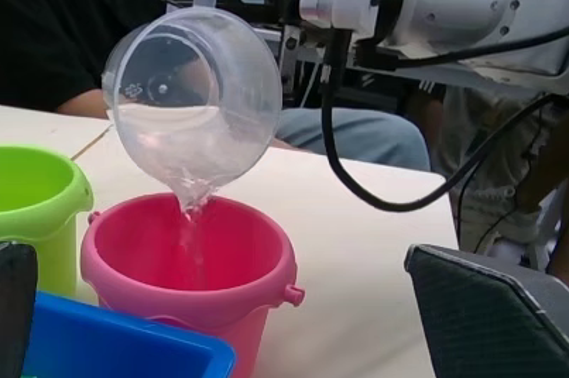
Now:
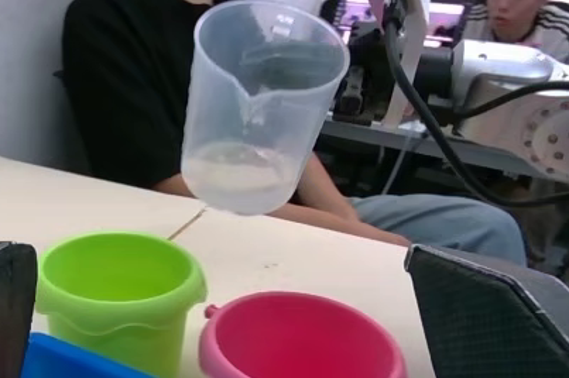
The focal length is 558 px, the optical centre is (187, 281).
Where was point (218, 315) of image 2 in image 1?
[98, 220]
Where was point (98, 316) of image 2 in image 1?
out of view
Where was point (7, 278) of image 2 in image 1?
on the gripper
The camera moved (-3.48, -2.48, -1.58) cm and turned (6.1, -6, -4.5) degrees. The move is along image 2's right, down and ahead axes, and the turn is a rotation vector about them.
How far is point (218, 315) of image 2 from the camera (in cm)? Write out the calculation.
Same point in image 1: (98, 220)
Lens distortion: small
With the camera's turn undone = (98, 220) rotated by (-6.1, 6, 4.5) degrees = (160, 276)
Parallax in x = 160 − 218 = -58 px
Pixels from centre = 160 − 187 = -27 px
Depth = (focal length × move right − pixels from centre × move ahead) / parallax = (558 × (-3.48) − (-27) × (-1.58)) / (-58) = (-1941.84 − 42.66) / (-58) = -1984.5 / (-58) = 34.2 cm
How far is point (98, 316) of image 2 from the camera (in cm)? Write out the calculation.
Same point in image 1: out of view, so can't triangulate
Depth ≈ 33.2 cm
